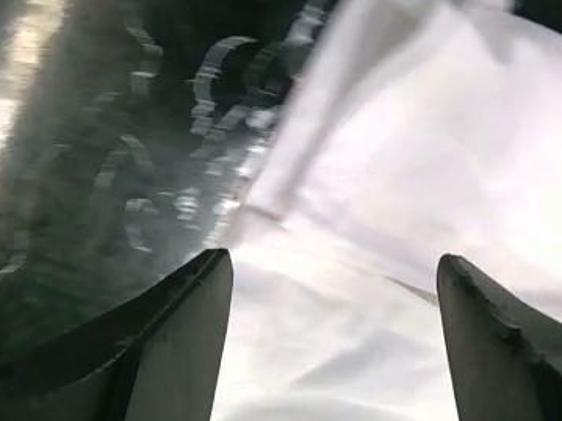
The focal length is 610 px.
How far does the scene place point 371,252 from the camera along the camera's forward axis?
0.853 feet

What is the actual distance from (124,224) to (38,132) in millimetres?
45

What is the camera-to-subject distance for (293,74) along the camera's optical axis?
229 mm

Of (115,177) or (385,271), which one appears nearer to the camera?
(115,177)

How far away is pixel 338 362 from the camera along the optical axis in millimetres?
278

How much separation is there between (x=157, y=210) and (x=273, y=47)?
7.6 centimetres

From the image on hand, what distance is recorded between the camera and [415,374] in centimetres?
27.9

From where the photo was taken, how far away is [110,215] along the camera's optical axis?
0.239 metres

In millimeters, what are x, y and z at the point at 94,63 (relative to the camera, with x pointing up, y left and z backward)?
(51, 64, -217)

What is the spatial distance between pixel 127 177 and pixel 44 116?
0.035 m

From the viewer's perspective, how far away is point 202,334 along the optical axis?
12.6 centimetres

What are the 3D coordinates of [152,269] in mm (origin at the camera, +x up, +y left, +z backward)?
(-23, 50, -250)

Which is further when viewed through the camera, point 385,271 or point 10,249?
point 385,271

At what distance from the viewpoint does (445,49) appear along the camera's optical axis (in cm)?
20.9

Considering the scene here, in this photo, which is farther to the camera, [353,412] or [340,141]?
[353,412]

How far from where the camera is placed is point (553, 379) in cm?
7.5

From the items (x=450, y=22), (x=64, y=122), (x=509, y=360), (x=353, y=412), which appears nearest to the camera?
(x=509, y=360)

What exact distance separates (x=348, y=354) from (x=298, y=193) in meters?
0.084

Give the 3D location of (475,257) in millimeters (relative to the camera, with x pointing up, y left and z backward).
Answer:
(-21, -88, -271)

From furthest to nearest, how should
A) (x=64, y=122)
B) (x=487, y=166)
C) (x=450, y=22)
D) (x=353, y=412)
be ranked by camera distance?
(x=353, y=412) → (x=487, y=166) → (x=64, y=122) → (x=450, y=22)

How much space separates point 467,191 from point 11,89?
0.180m

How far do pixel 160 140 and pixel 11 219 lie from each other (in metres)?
0.062

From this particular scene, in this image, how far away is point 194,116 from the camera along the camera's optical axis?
229 mm
